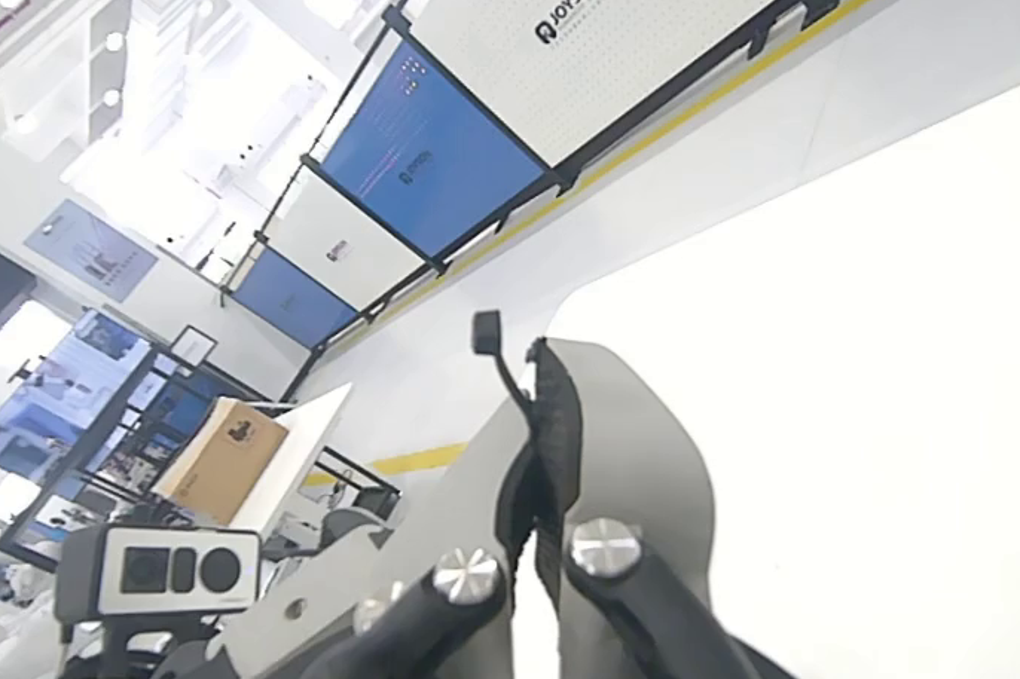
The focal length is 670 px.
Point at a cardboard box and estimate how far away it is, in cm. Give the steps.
Position in the image: (213, 476)
Opposite edges: (188, 510), (255, 410)
Span in pixels = sqrt((255 - 188)**2 + (510 - 410)**2) = 120 px
True span ~ 29.7 cm
Distance = focal length * true span / span in pixels = 670 * 29.7 / 120 = 165.8 cm
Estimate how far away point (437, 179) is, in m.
3.479
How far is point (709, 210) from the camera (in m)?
2.123
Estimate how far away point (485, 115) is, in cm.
306.3
